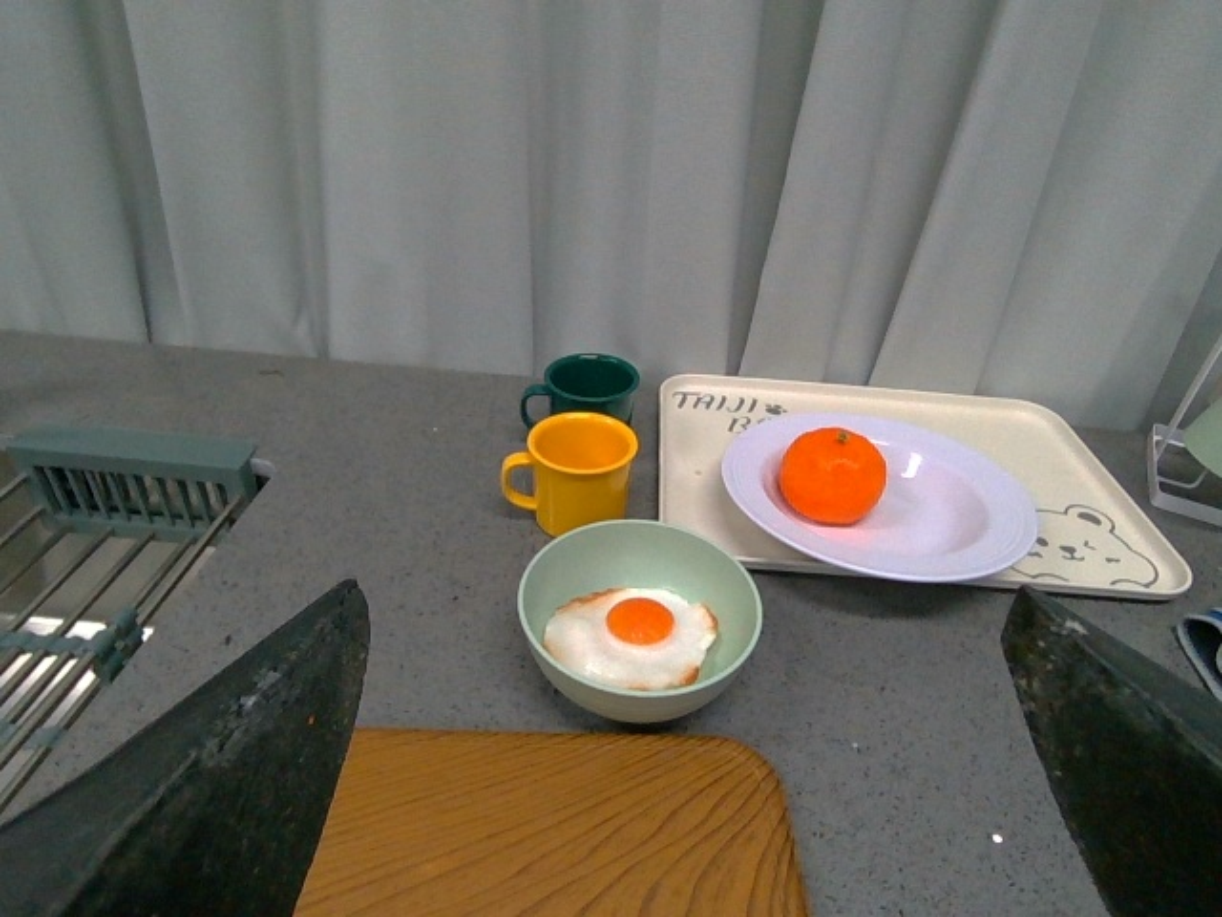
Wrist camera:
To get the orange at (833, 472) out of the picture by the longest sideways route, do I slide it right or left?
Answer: left
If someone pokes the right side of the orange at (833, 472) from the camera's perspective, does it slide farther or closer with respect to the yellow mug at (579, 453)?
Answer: closer
